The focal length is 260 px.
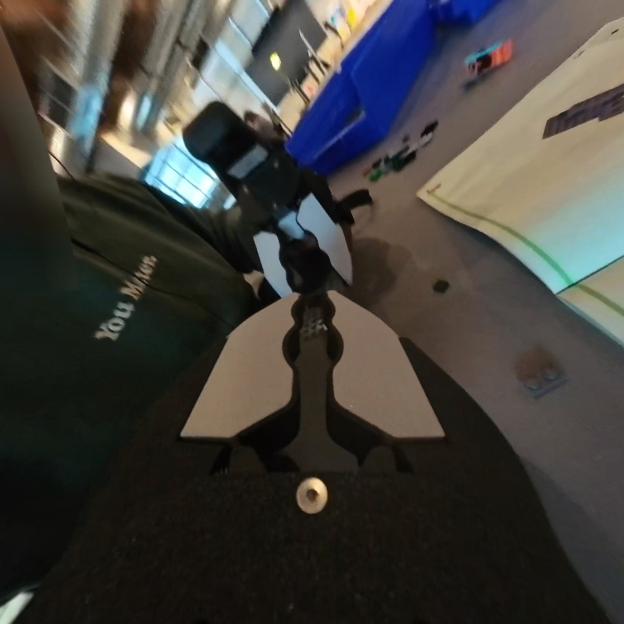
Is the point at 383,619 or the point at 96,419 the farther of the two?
the point at 96,419

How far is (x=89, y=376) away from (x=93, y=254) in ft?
0.460

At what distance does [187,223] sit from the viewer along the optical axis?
1.390 feet

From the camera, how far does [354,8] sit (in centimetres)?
215.8

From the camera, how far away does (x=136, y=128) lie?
4775 mm

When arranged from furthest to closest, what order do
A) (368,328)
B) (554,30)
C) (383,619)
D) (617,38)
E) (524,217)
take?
(554,30)
(617,38)
(524,217)
(368,328)
(383,619)

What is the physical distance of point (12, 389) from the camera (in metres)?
0.202

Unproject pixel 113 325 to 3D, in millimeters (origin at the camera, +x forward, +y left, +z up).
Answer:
(254, 192, -13)

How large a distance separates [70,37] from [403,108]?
177.26 inches

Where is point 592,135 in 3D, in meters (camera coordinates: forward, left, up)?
(0.147, -0.157, 0.099)

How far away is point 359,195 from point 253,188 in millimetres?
150

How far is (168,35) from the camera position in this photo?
3986 mm

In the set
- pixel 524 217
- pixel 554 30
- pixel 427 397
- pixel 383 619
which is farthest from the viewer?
pixel 554 30

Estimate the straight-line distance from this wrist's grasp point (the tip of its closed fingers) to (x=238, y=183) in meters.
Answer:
0.192

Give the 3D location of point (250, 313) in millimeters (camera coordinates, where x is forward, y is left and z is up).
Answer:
(370, 86, -2)

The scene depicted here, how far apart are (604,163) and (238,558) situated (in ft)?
0.695

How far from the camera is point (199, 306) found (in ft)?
1.038

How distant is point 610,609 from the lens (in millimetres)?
80

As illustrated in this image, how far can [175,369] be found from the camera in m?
0.265

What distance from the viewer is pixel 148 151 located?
16.399ft

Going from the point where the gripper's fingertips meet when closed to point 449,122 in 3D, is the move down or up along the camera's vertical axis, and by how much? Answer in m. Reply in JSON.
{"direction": "up", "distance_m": 0.216}

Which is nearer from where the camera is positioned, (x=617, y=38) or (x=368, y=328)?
(x=368, y=328)

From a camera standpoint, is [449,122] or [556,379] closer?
[556,379]

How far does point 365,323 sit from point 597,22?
34.8 centimetres

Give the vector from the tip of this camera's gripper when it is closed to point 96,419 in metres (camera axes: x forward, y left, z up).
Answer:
(0.077, 0.182, -0.099)

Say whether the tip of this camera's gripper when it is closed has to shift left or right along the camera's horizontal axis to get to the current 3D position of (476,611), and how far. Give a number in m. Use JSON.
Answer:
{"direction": "right", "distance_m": 0.023}

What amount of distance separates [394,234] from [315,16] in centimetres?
559.9
